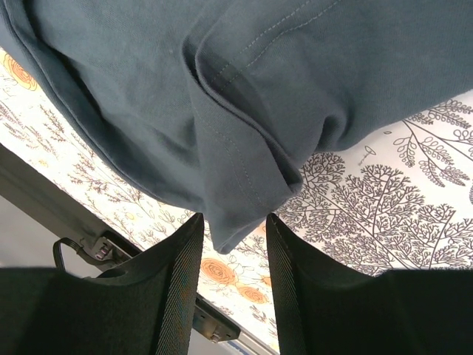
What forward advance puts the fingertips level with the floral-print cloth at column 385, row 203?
Around 9 millimetres to go.

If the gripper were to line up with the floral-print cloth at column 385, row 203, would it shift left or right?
I'd say right.

